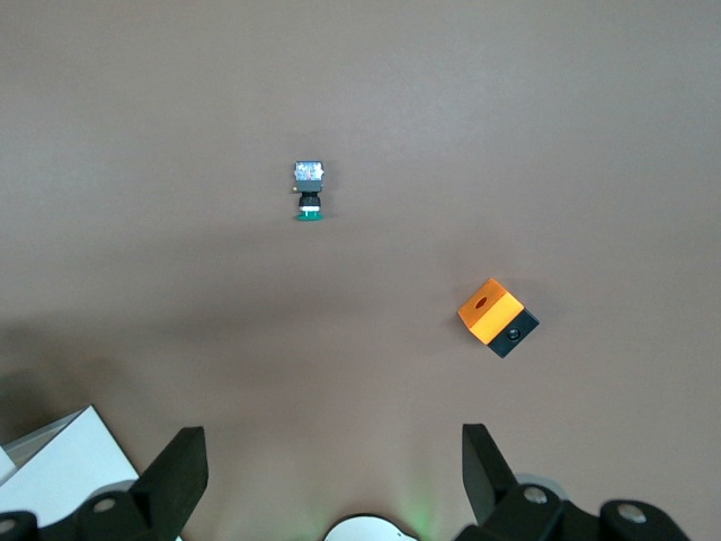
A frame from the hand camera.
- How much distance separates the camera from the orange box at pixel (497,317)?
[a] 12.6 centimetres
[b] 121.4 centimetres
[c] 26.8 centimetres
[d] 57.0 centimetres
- d
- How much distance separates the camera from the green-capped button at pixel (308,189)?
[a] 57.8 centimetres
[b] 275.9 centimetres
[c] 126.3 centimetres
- a
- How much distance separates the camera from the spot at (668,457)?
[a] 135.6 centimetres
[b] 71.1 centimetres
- b
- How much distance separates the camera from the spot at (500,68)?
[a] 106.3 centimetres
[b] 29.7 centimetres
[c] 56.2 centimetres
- c
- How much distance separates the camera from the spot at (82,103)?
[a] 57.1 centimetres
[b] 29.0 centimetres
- a
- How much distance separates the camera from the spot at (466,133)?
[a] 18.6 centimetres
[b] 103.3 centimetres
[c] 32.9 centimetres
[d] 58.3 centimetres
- d
